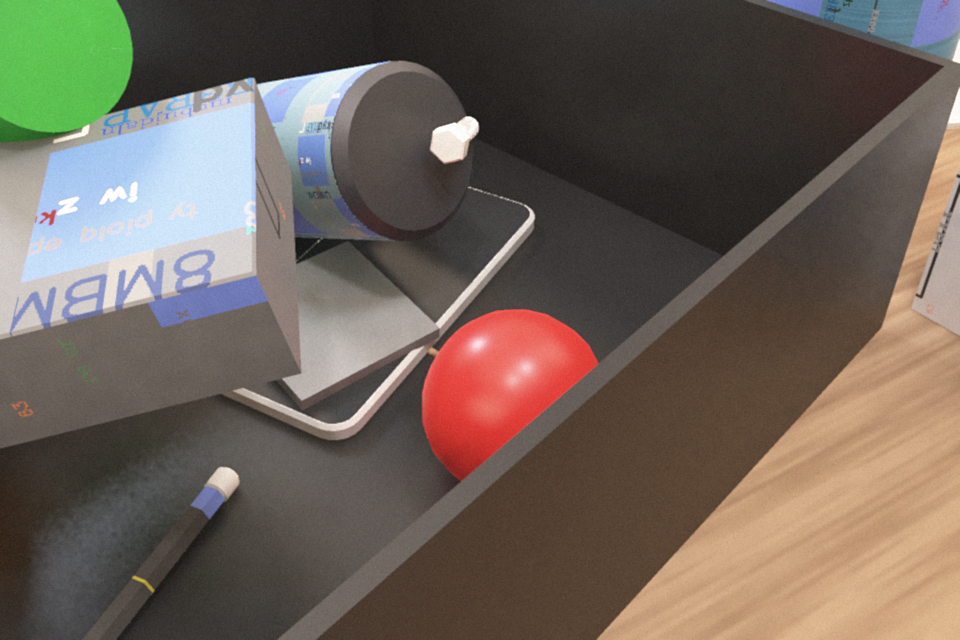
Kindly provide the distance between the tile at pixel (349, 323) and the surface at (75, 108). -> about 14.1cm
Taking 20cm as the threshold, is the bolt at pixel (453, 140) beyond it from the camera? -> yep
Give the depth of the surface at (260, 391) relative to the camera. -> about 40.1cm
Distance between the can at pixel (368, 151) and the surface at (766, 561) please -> about 19.7cm
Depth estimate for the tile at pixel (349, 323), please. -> about 41.9cm
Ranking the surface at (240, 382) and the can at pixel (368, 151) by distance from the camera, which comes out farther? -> the can at pixel (368, 151)
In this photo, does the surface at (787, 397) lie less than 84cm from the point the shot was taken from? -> yep
